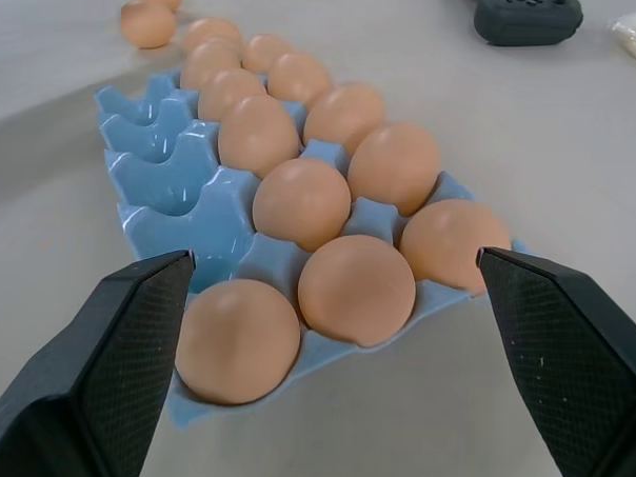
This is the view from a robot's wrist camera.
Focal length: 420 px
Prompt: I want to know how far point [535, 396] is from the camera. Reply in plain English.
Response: Looks like 3in.

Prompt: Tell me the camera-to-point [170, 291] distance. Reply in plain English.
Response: 3in from the camera.

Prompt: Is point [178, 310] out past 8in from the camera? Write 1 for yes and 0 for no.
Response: 0

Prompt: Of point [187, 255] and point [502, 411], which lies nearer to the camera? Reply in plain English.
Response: Point [502, 411], by the look of it.

